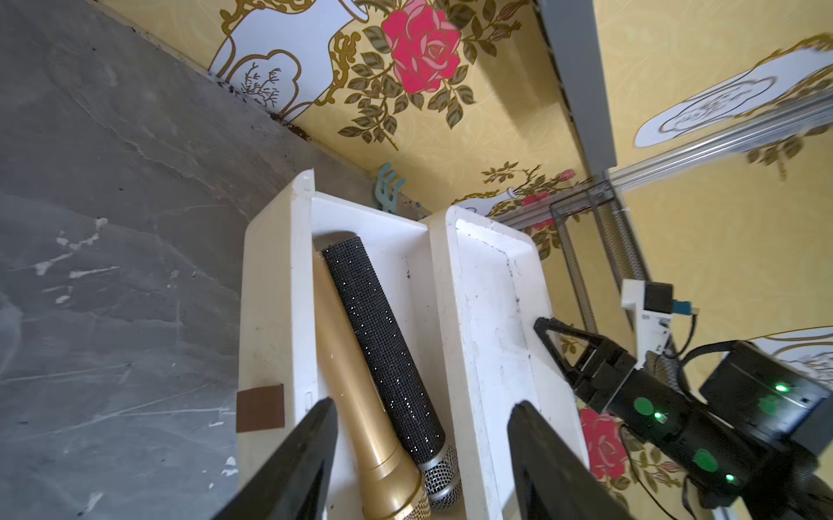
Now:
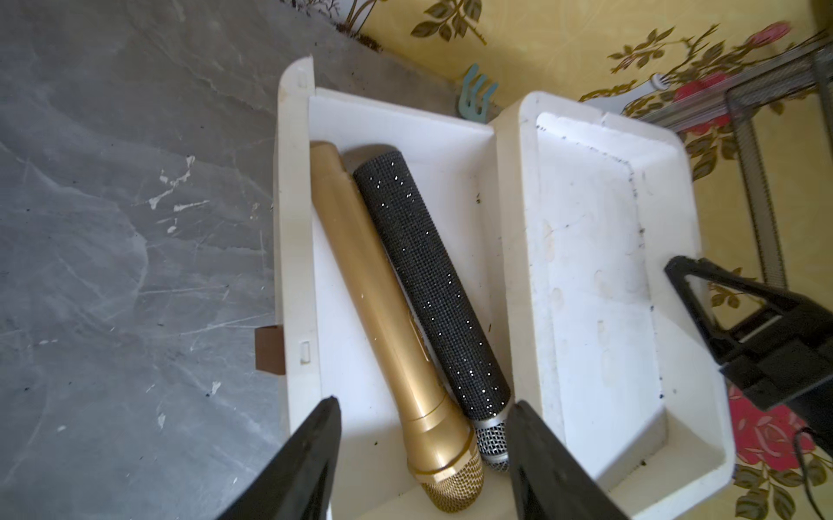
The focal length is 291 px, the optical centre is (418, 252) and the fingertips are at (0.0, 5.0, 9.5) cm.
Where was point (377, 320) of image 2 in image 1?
[343, 377]
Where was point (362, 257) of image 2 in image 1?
[333, 323]
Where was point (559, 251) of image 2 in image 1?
[473, 315]
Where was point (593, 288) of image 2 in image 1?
[495, 341]
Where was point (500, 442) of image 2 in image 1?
[441, 479]
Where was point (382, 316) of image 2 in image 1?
[348, 373]
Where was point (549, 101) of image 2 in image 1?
[462, 212]
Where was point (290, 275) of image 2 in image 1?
[297, 333]
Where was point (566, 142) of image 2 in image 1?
[470, 238]
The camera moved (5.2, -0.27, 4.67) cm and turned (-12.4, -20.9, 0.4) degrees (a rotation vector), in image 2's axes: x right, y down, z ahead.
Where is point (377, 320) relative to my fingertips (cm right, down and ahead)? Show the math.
Match in image 1: (343, 377)
Lens distortion: small
Without the rotation = (343, 377) rotated by (12.4, 20.9, -0.4) degrees = (453, 305)
Disparity in x = 453 - 377 = 76 px
Pixels from centre = 453 - 418 = 35 px
Depth = (focal length · move right - pixels from centre · move ahead) / disparity = (291 · 5.2 - 35 · 4.67) / 76 = (1513.2 - 163.45) / 76 = 1349.75 / 76 = 17.8 cm
Right of the camera ≈ -2.5 cm
Down from the camera ≈ 3.9 cm
Offset = (right, down, depth) - fingertips = (-2.5, 3.9, 17.8) - (0.0, 5.0, 9.5) = (-2.5, -1.1, 8.3) cm
Between the fingers? no
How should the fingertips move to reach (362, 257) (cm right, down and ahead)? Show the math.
Match in image 1: (333, 323)
Lens distortion: small
Without the rotation = (333, 323) rotated by (12.4, 20.9, -0.4) degrees = (443, 257)
Disparity in x = 443 - 362 = 81 px
Pixels from centre = 443 - 418 = 25 px
Depth = (focal length · move right - pixels from centre · move ahead) / disparity = (291 · 5.2 - 25 · 4.67) / 81 = (1513.2 - 116.75) / 81 = 1396.45 / 81 = 17.2 cm
Right of the camera = (x - centre x) · depth / focal length = (362 - 418) · 17.2 / 291 = -3.3 cm
Down from the camera = (y - centre y) · depth / focal length = (257 - 252) · 17.2 / 291 = 0.3 cm
Offset = (right, down, depth) - fingertips = (-3.3, 0.3, 17.2) - (0.0, 5.0, 9.5) = (-3.3, -4.7, 7.7) cm
Between the fingers? no
